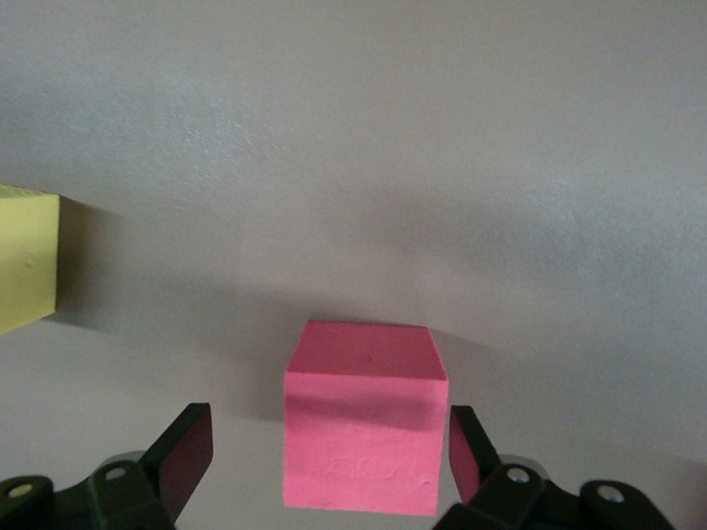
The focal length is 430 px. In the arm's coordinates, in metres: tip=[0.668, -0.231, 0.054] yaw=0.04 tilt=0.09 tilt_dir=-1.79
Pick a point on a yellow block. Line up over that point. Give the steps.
Yellow block: at (24, 260)
Going straight down, the gripper lands at: (330, 430)
Offset right in the picture ≈ -0.142 m
Offset up in the picture ≈ 0.063 m
Picture right, in the arm's axes = (cos(yaw), sin(yaw)) = (cos(0.04), sin(0.04)) = (0.999, 0.040)
Picture up, in the arm's axes = (-sin(yaw), cos(yaw)) = (-0.040, 0.999)
Move = offset right × picture right + offset up × picture up = -0.142 × (0.999, 0.040) + 0.063 × (-0.040, 0.999) = (-0.144, 0.057) m
New position = tip + move = (0.668, -0.231) + (-0.144, 0.057) = (0.524, -0.174) m
Distance to move = √((-0.144)² + 0.057²) = 0.155 m
Lined up before moving (within 0.02 m)? 0.155 ≥ 0.02, so no
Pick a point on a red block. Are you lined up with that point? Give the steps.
Red block: at (365, 414)
Going straight down, the gripper lands at: (330, 430)
Offset right in the picture ≈ 0.014 m
Offset up in the picture ≈ 0.006 m
Picture right, in the arm's axes = (cos(yaw), sin(yaw)) = (cos(0.04), sin(0.04)) = (0.999, 0.040)
Picture up, in the arm's axes = (-sin(yaw), cos(yaw)) = (-0.040, 0.999)
Move = offset right × picture right + offset up × picture up = 0.014 × (0.999, 0.040) + 0.006 × (-0.040, 0.999) = (0.014, 0.007) m
New position = tip + move = (0.668, -0.231) + (0.014, 0.007) = (0.682, -0.224) m
Distance to move = √(0.014² + 0.007²) = 0.016 m
Lined up (within 0.02 m)? 0.016 < 0.02, so yes
